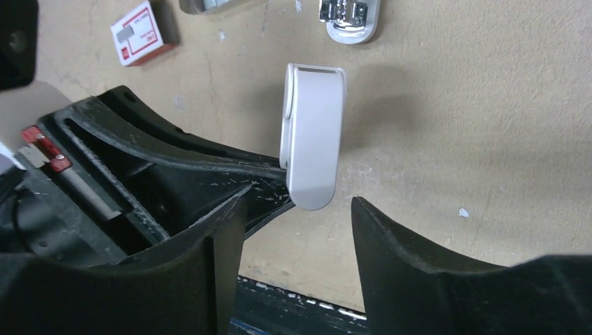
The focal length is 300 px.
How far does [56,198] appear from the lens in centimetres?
12.7

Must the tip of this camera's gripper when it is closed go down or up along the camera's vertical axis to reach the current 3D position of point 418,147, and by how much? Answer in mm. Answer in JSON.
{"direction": "up", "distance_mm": 30}

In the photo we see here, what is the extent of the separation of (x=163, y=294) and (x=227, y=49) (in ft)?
0.70

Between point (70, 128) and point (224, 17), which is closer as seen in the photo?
point (70, 128)

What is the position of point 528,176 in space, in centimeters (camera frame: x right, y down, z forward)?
(11.9, 0.2, 15.7)

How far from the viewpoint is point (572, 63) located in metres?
0.14

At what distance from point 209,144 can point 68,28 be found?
0.31 m

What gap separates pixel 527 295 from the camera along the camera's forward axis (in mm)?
39

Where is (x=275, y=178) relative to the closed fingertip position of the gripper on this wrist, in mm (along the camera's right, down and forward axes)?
(-13, -12, 15)

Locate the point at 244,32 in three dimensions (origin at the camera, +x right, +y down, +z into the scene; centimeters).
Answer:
(-4.2, -10.3, 22.2)

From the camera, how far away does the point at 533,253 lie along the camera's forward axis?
0.17m

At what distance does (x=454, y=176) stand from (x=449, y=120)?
33mm

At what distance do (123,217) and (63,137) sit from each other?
4.5cm

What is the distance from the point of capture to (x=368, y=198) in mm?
210

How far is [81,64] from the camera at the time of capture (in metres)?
0.35

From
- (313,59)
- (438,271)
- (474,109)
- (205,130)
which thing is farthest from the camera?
(205,130)

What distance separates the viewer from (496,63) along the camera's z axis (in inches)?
5.89

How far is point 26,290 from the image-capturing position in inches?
1.36

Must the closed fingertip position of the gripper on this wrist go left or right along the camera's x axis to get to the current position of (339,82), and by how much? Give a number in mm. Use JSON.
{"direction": "right", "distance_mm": 18}

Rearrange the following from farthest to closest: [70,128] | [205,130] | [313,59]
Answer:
[205,130] → [313,59] → [70,128]

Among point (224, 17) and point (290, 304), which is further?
point (290, 304)

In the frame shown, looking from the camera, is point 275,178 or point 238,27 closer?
point 275,178

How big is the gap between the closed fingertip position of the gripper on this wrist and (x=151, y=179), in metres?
0.07

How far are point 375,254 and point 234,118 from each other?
0.19 meters

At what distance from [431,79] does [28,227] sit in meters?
0.22

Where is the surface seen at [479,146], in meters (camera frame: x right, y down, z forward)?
(0.097, -0.014, 0.165)

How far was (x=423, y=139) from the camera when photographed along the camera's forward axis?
18.0 cm
